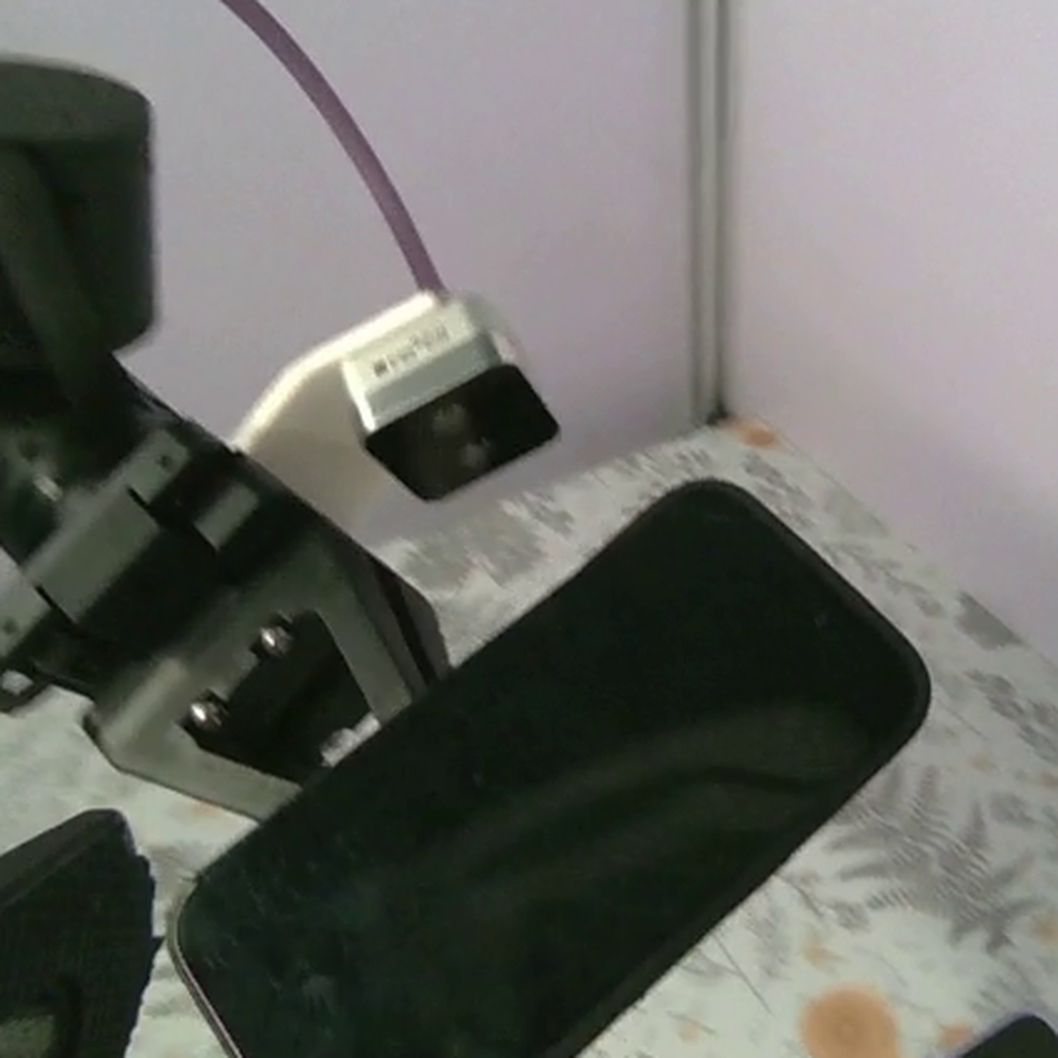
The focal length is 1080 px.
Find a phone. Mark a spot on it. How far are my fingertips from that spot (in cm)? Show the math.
Where the fingertips would meet: at (687, 877), depth ≈ 9.5 cm
Phone: at (460, 904), depth ≈ 20.3 cm
Ahead = object depth - fingertip depth = 20.3 - 9.5 = 10.8 cm
Right of the fingertips ≈ -4.1 cm
Down from the fingertips ≈ 4.4 cm
Total distance = sqrt(ahead^2 + right^2 + down^2) = sqrt(10.8^2 + (-4.1)^2 + 4.4^2) = 12.4 cm
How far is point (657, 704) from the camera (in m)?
0.217
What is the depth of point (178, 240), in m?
0.671
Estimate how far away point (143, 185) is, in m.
0.261
